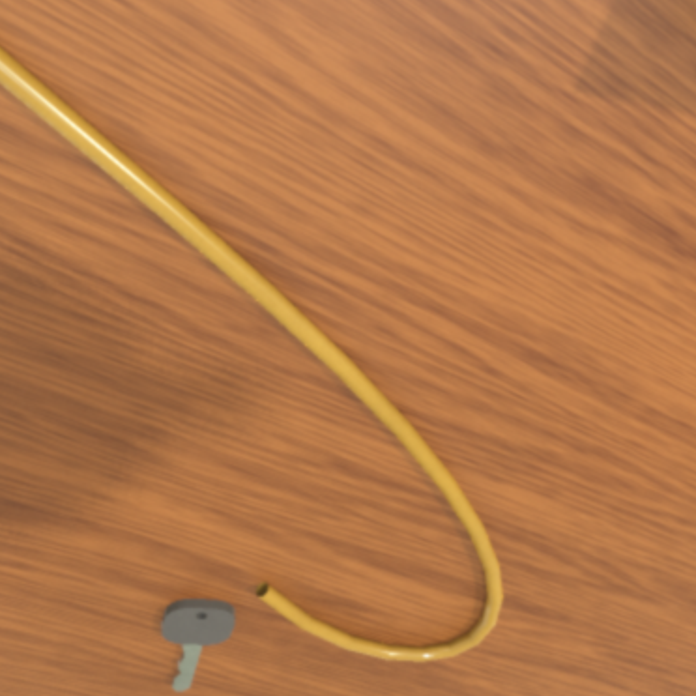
- Tell me the distance between the key seen at (195, 631) and point (203, 337).
- 5.0 inches.
- Judge whether the key seen at (195, 631) lies more than 23 inches away from the camera. True or false?
- False.
- Checking: how far is point (148, 565) from my camera right now?
- 10.7 inches.
- Tell me which of point (304, 150) and point (586, 530) sits nearer to the lens.
- Point (304, 150).
